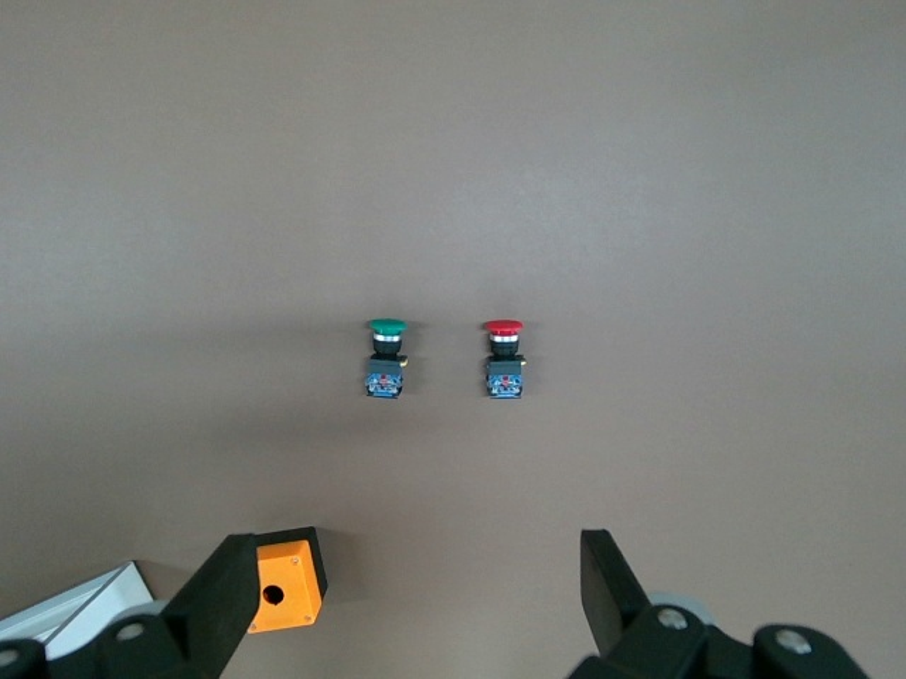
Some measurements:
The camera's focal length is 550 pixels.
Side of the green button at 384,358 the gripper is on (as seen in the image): right
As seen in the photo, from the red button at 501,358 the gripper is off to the left.
